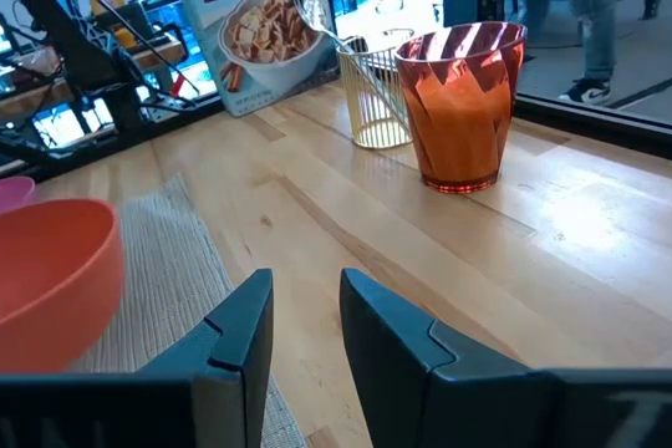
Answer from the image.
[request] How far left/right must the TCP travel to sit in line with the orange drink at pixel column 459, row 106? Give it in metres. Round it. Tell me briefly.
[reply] About 0.12 meters to the right.
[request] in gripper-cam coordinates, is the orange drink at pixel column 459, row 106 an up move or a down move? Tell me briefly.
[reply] I'd say up.
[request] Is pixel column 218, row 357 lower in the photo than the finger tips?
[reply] Yes.
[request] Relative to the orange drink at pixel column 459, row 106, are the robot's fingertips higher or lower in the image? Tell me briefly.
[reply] In the image, the robot's fingertips appear lower than the orange drink at pixel column 459, row 106.
